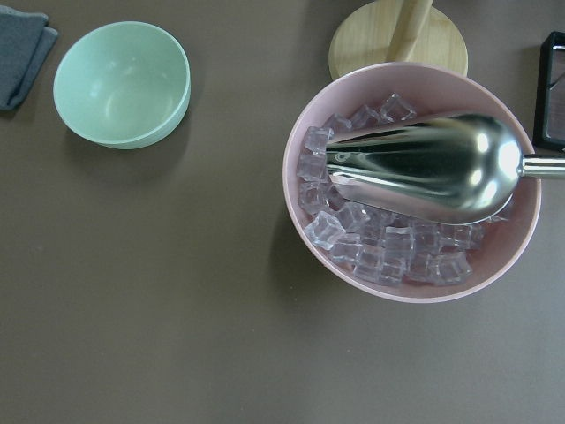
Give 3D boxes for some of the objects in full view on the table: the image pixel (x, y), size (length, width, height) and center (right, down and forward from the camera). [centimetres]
mint green bowl: [122, 85], [13.5, 12.8, 5.6], [-15.3, -12.1, 42.4] cm

